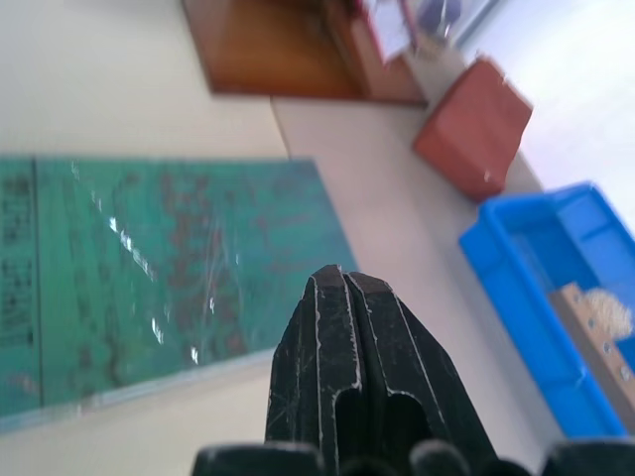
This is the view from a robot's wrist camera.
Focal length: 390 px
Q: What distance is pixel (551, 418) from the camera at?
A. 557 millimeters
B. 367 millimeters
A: B.
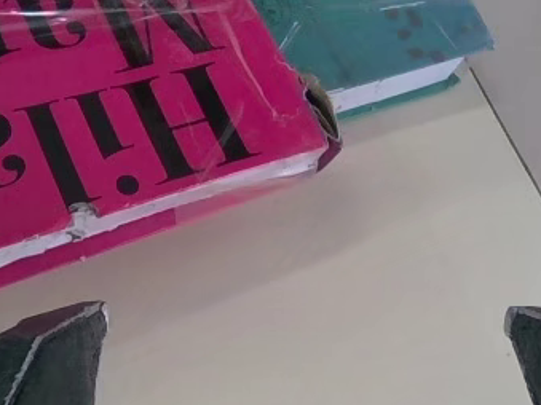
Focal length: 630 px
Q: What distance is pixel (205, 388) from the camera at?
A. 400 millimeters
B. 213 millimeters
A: B.
